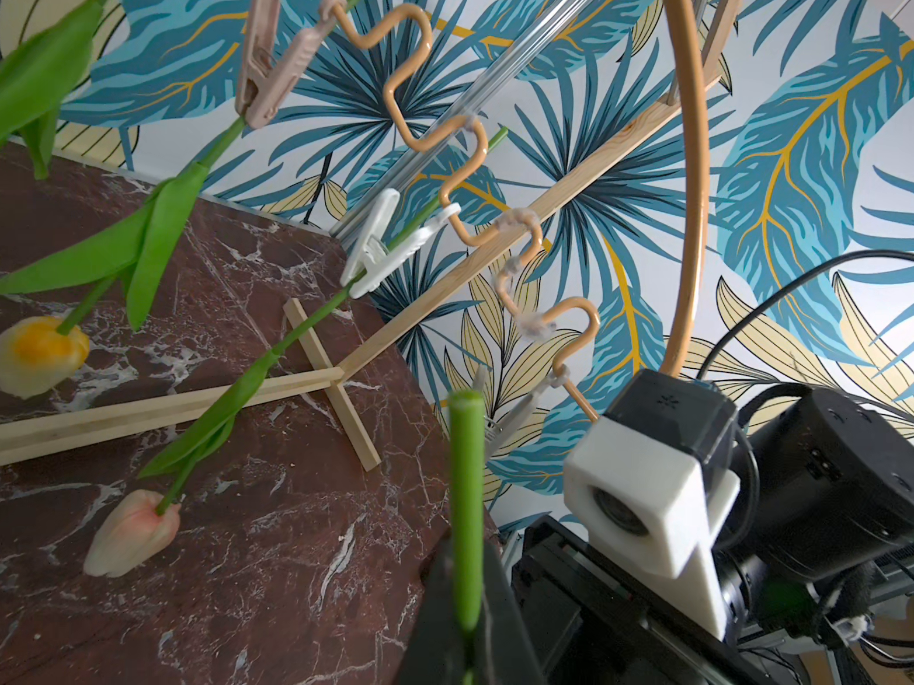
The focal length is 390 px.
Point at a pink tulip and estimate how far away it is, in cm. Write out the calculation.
Pixel: (136, 533)
Endpoints: (105, 520), (153, 554)
Apparent span = sqrt((153 - 105)^2 + (554 - 520)^2) = 59 px
Physical span: about 4.0 cm
Depth = focal length * physical span / apparent span = 390 * 4.0 / 59 = 26.4 cm
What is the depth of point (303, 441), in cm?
50.7
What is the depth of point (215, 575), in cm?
34.7
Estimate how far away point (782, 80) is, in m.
0.62
